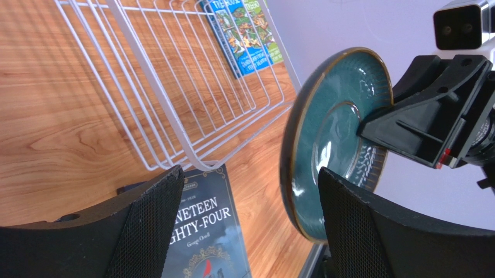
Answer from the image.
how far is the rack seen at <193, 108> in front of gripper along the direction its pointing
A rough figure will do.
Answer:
0.21 m.
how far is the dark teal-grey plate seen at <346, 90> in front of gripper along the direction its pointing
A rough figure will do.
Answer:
0.06 m.
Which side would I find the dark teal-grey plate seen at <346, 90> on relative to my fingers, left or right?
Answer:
Right.
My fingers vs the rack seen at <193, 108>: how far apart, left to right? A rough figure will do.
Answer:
Left: 0.09 m.
